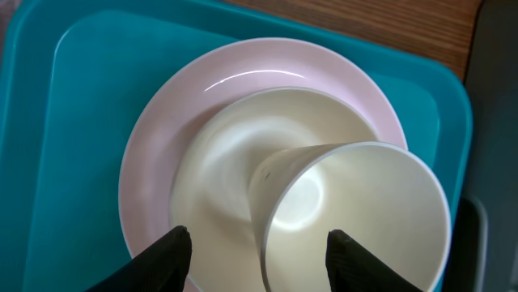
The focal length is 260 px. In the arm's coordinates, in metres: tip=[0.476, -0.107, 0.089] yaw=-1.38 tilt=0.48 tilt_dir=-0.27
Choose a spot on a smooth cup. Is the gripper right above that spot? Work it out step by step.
Smooth cup: at (360, 187)
Where the gripper would land: (231, 195)
Gap right in the picture: about 0.067 m
Gap up in the picture: about 0.009 m
Picture right, in the arm's axes = (cos(yaw), sin(yaw)) = (cos(-1.38), sin(-1.38)) = (0.190, -0.982)
Picture up, in the arm's axes = (-sin(yaw), cos(yaw)) = (0.982, 0.190)
Move = gap right * picture right + gap up * picture up = 0.067 * (0.190, -0.982) + 0.009 * (0.982, 0.190) = (0.022, -0.064) m
Target = tip + move = (0.476, -0.107) + (0.022, -0.064) = (0.498, -0.171) m
Length of the move = sqrt(0.022^2 + (-0.064)^2) = 0.068 m
Lined up (within 0.02 m)? 0.068 >= 0.02, so no
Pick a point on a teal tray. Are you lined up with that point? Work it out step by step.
Teal tray: at (94, 52)
Where the gripper would land: (231, 195)
Gap right in the picture: about -0.082 m
Gap up in the picture: about 0.086 m
Picture right, in the arm's axes = (cos(yaw), sin(yaw)) = (cos(-1.38), sin(-1.38)) = (0.190, -0.982)
Picture up, in the arm's axes = (-sin(yaw), cos(yaw)) = (0.982, 0.190)
Move = gap right * picture right + gap up * picture up = -0.082 * (0.190, -0.982) + 0.086 * (0.982, 0.190) = (0.069, 0.097) m
Target = tip + move = (0.476, -0.107) + (0.069, 0.097) = (0.545, -0.010) m
Length of the move = sqrt(0.069^2 + 0.097^2) = 0.119 m
Lined up (within 0.02 m)? 0.119 >= 0.02, so no
